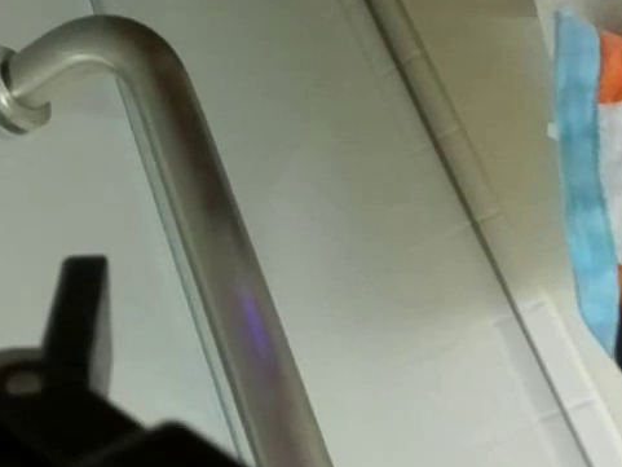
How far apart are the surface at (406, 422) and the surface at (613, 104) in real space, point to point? Around 53.8 centimeters
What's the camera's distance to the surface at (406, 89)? Around 108.9 centimeters
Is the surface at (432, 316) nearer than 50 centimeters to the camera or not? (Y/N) N
